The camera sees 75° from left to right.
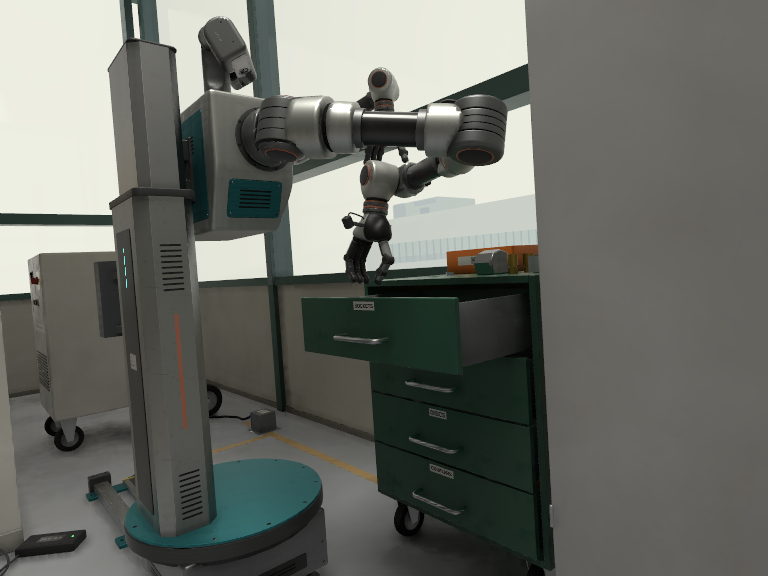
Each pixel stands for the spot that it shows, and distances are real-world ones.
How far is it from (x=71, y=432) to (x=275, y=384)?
3.193 feet

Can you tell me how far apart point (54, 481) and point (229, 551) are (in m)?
1.443

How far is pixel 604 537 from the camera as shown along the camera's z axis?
32.22 inches

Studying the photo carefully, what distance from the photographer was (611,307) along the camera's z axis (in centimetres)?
78.1

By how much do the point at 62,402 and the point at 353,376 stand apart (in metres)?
1.316

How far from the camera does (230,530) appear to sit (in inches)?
39.30

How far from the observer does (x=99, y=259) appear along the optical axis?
7.726ft

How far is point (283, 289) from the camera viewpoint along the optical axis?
2694mm

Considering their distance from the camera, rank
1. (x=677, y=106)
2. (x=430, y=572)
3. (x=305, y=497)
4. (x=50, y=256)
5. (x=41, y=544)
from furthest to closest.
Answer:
1. (x=50, y=256)
2. (x=41, y=544)
3. (x=430, y=572)
4. (x=305, y=497)
5. (x=677, y=106)

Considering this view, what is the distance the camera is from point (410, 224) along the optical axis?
34856 millimetres

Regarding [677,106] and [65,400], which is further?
[65,400]

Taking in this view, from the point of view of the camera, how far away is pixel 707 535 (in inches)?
27.65

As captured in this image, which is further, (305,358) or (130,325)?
(305,358)

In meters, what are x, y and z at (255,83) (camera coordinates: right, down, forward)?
(-0.693, -1.104, 2.696)

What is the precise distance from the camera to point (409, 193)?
116.0 cm

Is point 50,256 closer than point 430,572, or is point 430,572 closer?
point 430,572

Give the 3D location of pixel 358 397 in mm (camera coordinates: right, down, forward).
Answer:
(-115, 494, 2252)

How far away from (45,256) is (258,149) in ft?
5.750

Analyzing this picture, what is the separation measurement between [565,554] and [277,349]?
6.791ft

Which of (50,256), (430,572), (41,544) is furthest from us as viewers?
(50,256)

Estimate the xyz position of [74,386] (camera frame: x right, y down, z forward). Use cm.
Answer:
(-141.4, 45.0, 228.2)

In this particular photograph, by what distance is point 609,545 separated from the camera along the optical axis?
0.813 metres

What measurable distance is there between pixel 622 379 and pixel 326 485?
50.10 inches
